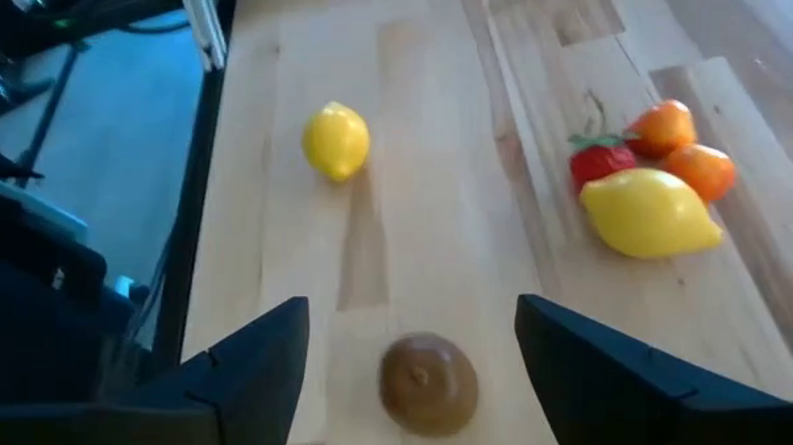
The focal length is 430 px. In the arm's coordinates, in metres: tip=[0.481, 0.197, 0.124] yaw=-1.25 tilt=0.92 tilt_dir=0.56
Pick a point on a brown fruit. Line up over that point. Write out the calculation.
Brown fruit: at (428, 377)
Where the gripper would land: (470, 385)
Offset right in the image ≈ -0.016 m
Offset up in the image ≈ 0.002 m
Image right, in the arm's axes = (cos(yaw), sin(yaw)) = (cos(-1.25), sin(-1.25)) = (0.315, -0.949)
Image up, in the arm's axes = (-sin(yaw), cos(yaw)) = (0.949, 0.315)
Move = offset right * image right + offset up * image up = -0.016 * (0.315, -0.949) + 0.002 * (0.949, 0.315) = (-0.003, 0.016) m
Goal = tip + move = (0.481, 0.197) + (-0.003, 0.016) = (0.478, 0.213) m
Length of the move = sqrt((-0.003)^2 + 0.016^2) = 0.016 m
Lined up to begin with (within 0.02 m)? 0.016 < 0.02, so yes
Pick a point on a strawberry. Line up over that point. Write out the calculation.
Strawberry: at (603, 157)
Where the gripper would land: (470, 385)
Offset right in the image ≈ 0.083 m
Offset up in the image ≈ 0.110 m
Image right, in the arm's axes = (cos(yaw), sin(yaw)) = (cos(-1.25), sin(-1.25)) = (0.315, -0.949)
Image up, in the arm's axes = (-sin(yaw), cos(yaw)) = (0.949, 0.315)
Move = offset right * image right + offset up * image up = 0.083 * (0.315, -0.949) + 0.110 * (0.949, 0.315) = (0.131, -0.044) m
Goal = tip + move = (0.481, 0.197) + (0.131, -0.044) = (0.612, 0.153) m
Length of the move = sqrt(0.131^2 + (-0.044)^2) = 0.138 m
Lined up to begin with (within 0.02 m)? 0.138 >= 0.02, so no
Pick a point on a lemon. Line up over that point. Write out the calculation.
Lemon: at (335, 140)
Where the gripper would land: (470, 385)
Offset right in the image ≈ -0.064 m
Offset up in the image ≈ 0.146 m
Image right, in the arm's axes = (cos(yaw), sin(yaw)) = (cos(-1.25), sin(-1.25)) = (0.315, -0.949)
Image up, in the arm's axes = (-sin(yaw), cos(yaw)) = (0.949, 0.315)
Move = offset right * image right + offset up * image up = -0.064 * (0.315, -0.949) + 0.146 * (0.949, 0.315) = (0.118, 0.107) m
Goal = tip + move = (0.481, 0.197) + (0.118, 0.107) = (0.599, 0.304) m
Length of the move = sqrt(0.118^2 + 0.107^2) = 0.159 m
Lined up to begin with (within 0.02 m)? 0.159 >= 0.02, so no
